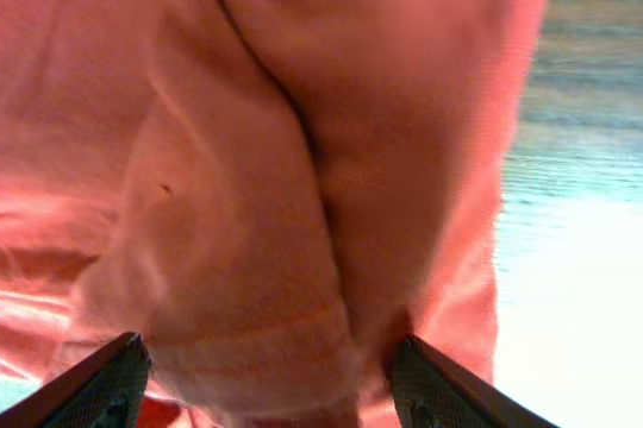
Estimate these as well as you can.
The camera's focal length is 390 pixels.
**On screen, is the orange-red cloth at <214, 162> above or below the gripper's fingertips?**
Above.

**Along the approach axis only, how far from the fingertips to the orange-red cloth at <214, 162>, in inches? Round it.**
1 in.

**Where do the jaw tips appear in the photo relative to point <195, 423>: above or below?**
Above.

